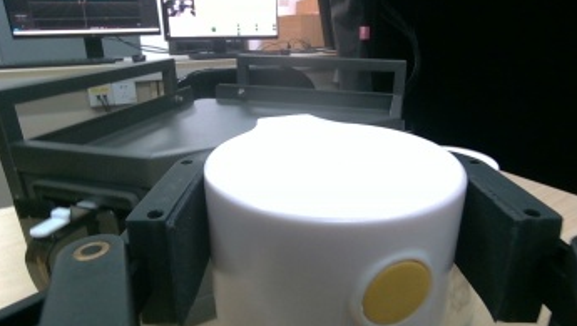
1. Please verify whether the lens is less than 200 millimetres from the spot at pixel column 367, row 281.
Yes
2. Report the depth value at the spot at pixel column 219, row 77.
About 103.0 centimetres
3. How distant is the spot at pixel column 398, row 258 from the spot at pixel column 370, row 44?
About 165.8 centimetres
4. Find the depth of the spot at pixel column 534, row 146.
About 122.8 centimetres
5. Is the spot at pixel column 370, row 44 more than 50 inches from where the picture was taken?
Yes
